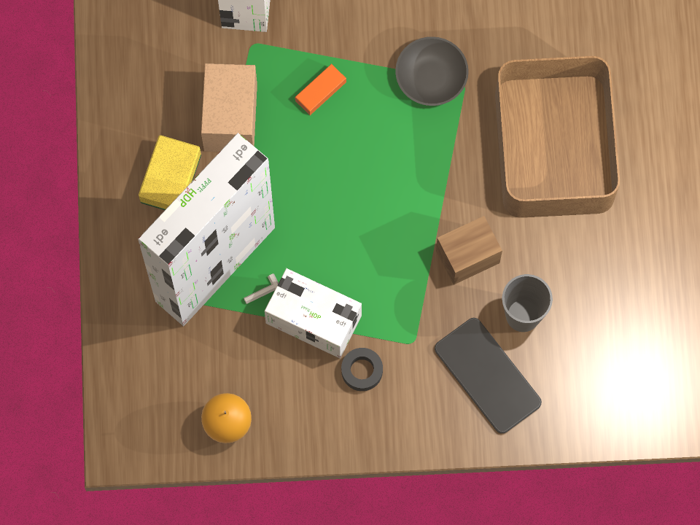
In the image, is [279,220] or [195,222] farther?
[279,220]

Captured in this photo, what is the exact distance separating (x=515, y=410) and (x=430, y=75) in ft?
1.621

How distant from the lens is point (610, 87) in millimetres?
3660

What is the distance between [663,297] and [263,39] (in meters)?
0.669

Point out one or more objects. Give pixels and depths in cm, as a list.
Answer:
- sponge [168, 172]: 367.4 cm
- box [209, 230]: 339.2 cm

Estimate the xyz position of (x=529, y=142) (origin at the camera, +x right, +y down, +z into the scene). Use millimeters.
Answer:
(250, -167, 3720)

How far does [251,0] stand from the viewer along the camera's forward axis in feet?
11.976

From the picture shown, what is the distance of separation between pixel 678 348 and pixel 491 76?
467 millimetres

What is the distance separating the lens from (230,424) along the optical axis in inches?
140.00

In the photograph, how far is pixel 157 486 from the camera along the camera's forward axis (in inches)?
142.24

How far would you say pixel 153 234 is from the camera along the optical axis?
3.355 m

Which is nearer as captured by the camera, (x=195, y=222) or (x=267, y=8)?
(x=195, y=222)

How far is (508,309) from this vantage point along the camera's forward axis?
11.977 ft

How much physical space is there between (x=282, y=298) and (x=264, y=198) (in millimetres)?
153

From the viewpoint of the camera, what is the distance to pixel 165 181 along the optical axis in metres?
3.670

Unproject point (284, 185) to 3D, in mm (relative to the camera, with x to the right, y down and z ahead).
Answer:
(-92, -107, 3706)

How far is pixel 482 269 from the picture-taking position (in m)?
3.662
